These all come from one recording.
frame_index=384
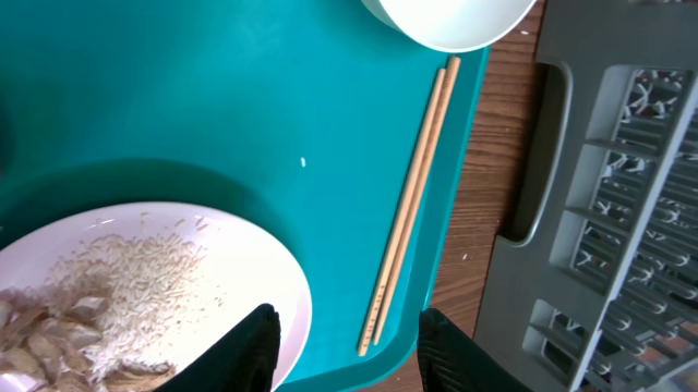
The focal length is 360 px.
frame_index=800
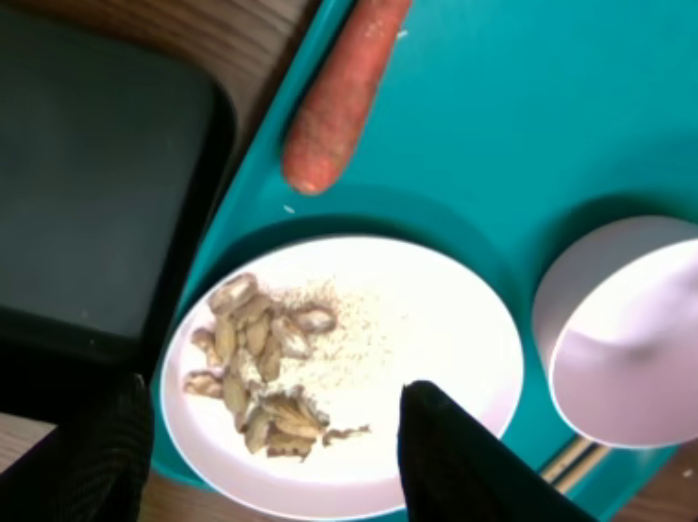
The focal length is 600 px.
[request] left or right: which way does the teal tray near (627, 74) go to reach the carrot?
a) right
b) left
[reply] b) left
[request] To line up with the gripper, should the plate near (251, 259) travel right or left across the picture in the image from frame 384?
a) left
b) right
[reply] b) right
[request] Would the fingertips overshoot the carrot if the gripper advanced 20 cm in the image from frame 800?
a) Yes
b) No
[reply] a) Yes
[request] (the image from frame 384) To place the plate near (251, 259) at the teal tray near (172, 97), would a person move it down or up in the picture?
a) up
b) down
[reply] a) up
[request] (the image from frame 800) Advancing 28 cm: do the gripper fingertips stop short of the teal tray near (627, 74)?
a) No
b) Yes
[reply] a) No
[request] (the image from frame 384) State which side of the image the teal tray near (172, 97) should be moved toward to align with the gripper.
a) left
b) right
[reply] b) right
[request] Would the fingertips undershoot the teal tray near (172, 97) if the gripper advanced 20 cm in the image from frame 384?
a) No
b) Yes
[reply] a) No
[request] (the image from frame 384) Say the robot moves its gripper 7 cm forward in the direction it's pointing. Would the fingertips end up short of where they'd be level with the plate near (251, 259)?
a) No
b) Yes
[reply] b) Yes
